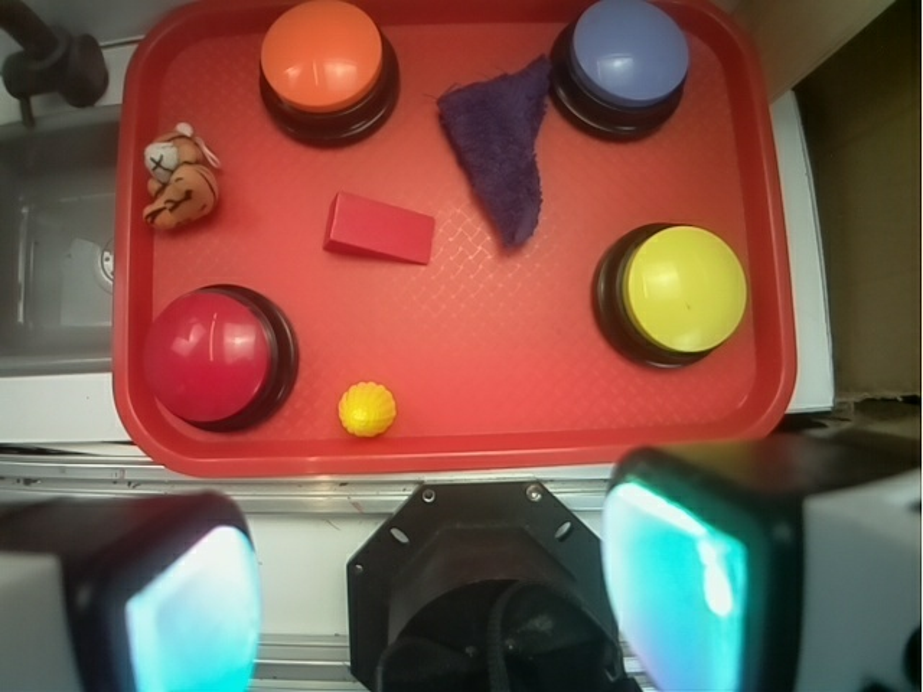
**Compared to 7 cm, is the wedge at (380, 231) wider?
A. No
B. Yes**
A

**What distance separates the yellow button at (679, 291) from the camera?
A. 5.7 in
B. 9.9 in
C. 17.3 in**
B

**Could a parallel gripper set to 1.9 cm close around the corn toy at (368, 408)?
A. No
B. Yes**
A

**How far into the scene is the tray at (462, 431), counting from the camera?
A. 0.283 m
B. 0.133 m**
A

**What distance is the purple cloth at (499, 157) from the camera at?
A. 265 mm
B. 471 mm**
A

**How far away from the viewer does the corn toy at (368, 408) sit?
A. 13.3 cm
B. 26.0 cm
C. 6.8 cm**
B

